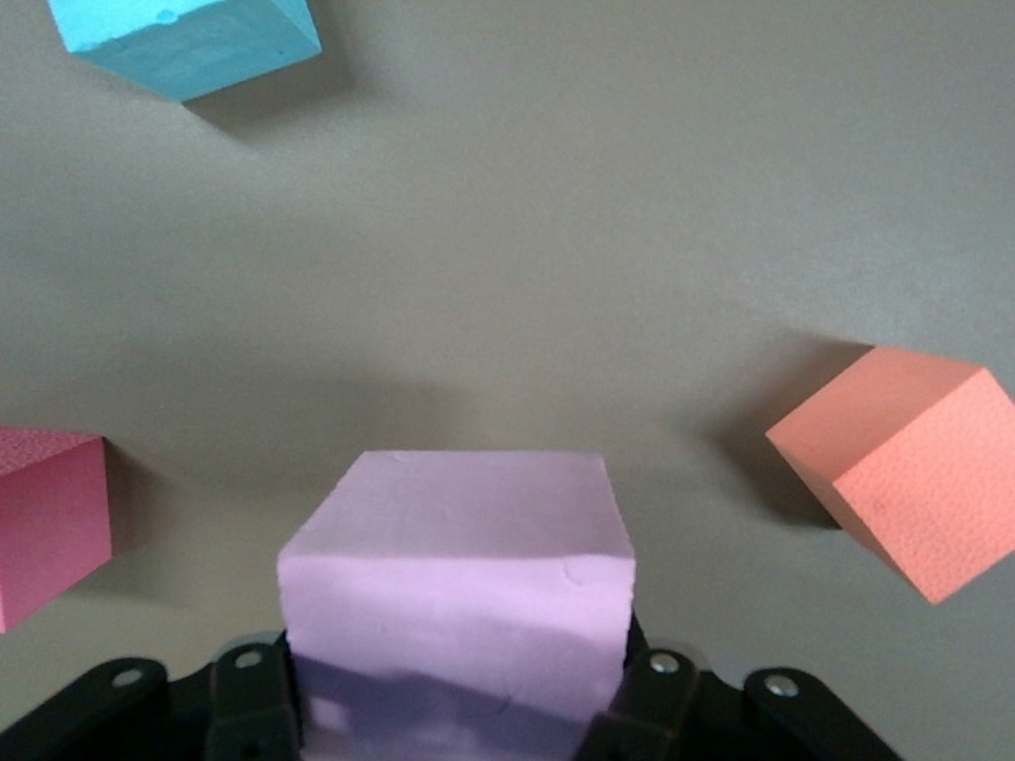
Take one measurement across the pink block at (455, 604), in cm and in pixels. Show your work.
True size ≈ 6.1 cm
Edge pixels: (283, 604), (630, 604)
Apparent size = 630 − 283 = 347 px
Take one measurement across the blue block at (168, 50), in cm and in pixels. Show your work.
True size ≈ 8.0 cm
Edge pixels: (70, 50), (319, 50)
Apparent size = 319 − 70 = 249 px
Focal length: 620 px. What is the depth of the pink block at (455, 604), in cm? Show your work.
Distance from the camera = focal length × true size ÷ apparent size = 620 × 6.1 ÷ 347 = 10.9 cm
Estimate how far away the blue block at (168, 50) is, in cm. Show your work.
Distance from the camera = focal length × true size ÷ apparent size = 620 × 8.0 ÷ 249 = 19.9 cm
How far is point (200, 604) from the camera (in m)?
0.281
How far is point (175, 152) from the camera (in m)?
0.242
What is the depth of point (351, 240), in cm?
24.7
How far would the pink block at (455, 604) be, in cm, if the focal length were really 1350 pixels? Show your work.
Distance from the camera = focal length × true size ÷ apparent size = 1350 × 6.1 ÷ 347 = 23.7 cm
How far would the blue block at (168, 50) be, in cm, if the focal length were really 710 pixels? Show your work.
Distance from the camera = focal length × true size ÷ apparent size = 710 × 8.0 ÷ 249 = 22.8 cm
